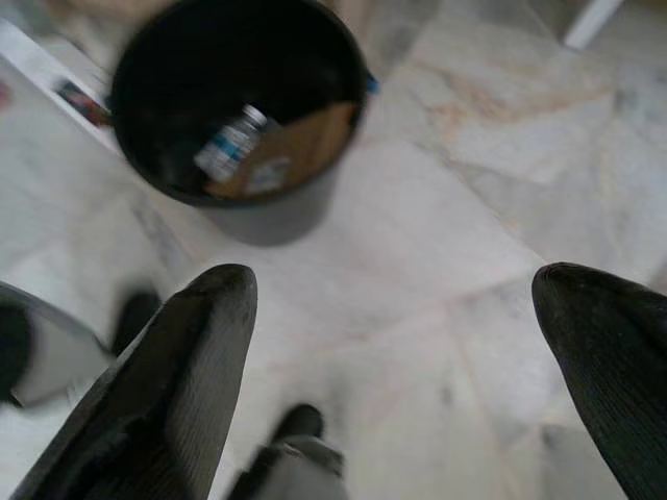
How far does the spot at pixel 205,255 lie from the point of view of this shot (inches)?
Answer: About 28 in
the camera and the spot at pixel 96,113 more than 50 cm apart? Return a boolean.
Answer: True
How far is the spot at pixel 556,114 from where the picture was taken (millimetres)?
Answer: About 770 mm
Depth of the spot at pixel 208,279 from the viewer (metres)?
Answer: About 0.09 m
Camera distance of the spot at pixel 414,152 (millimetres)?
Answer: About 750 mm
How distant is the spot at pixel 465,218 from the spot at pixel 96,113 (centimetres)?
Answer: About 68 cm
